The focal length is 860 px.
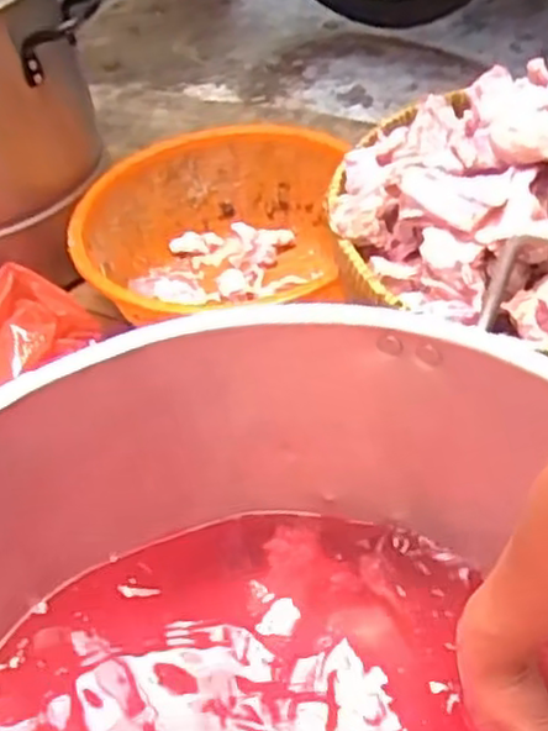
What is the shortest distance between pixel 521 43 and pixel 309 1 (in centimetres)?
45.7

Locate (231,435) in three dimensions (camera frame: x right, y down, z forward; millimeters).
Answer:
(-31, 54, 646)

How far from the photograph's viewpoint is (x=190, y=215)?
119.6cm

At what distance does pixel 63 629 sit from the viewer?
2.048 feet

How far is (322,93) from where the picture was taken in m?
1.601

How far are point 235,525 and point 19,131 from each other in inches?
22.73

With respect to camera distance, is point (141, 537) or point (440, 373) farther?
point (141, 537)

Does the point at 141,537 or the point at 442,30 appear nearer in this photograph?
the point at 141,537

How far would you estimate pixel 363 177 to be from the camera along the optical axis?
81.6cm

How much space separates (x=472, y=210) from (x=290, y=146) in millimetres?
523

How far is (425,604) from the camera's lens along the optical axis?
64.1cm

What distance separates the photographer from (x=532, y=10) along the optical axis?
1.636 m

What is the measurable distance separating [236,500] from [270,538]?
0.044 meters

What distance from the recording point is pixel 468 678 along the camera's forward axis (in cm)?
52.9

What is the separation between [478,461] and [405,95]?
3.533 feet

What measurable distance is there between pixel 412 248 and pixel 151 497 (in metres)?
0.305

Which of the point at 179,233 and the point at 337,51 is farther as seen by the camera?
the point at 337,51

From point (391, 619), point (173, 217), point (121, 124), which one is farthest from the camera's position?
point (121, 124)

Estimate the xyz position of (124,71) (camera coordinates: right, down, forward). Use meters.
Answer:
(-0.281, -0.550, 1.699)

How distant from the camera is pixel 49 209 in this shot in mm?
1097

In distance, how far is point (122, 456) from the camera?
0.631 metres

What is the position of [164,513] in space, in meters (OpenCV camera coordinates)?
(-0.086, 0.118, 0.674)

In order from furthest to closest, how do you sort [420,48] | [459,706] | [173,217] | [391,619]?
[420,48]
[173,217]
[391,619]
[459,706]
